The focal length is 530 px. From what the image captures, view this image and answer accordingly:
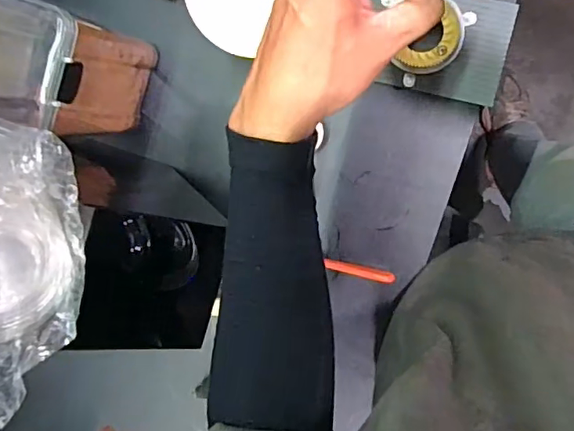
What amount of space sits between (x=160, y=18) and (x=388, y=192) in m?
0.295

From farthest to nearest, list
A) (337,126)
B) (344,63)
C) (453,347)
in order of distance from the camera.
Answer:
(337,126)
(453,347)
(344,63)

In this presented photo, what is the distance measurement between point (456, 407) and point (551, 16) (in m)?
1.235

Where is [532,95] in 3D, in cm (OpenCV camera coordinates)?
(64.2, -31.5, 130.2)

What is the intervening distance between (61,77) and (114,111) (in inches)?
5.79

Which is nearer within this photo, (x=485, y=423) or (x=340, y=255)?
(x=485, y=423)

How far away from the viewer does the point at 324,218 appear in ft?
1.793

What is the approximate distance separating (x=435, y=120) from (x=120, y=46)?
1.074 feet

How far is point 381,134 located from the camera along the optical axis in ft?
1.672

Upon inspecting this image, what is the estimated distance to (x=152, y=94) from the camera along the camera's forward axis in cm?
56.2

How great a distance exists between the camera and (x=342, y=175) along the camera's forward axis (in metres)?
0.533

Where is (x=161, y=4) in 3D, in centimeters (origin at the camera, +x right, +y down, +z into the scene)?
(-12.8, -22.0, 53.3)

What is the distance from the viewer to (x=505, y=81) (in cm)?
124.9

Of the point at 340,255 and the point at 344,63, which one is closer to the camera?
the point at 344,63

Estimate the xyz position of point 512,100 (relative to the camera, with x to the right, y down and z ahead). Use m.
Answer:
(0.559, -0.287, 1.238)

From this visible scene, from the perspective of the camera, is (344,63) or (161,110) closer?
(344,63)

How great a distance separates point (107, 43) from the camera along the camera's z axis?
530 mm

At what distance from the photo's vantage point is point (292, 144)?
0.307 meters

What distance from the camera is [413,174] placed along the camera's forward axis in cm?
51.1

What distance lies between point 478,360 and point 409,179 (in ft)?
0.681

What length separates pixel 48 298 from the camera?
372 millimetres

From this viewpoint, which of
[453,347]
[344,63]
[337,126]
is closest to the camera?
[344,63]

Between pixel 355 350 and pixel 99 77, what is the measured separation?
0.380 m
